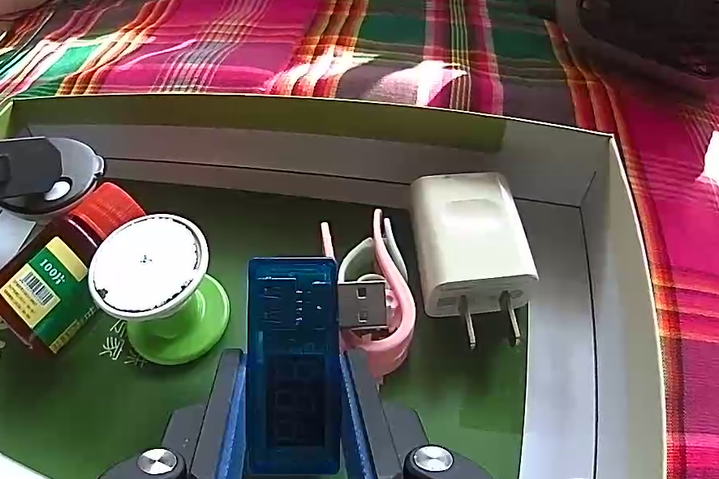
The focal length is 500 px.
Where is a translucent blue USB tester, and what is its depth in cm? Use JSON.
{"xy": [295, 345], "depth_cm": 12.0}
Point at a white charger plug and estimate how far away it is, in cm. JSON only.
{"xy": [470, 240], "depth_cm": 13.4}
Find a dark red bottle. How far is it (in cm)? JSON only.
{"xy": [56, 280], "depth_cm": 14.1}
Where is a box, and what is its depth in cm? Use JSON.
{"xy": [600, 264], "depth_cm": 13.6}
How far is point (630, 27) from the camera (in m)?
0.197
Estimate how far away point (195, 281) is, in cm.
12.4
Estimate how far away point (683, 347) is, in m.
0.123
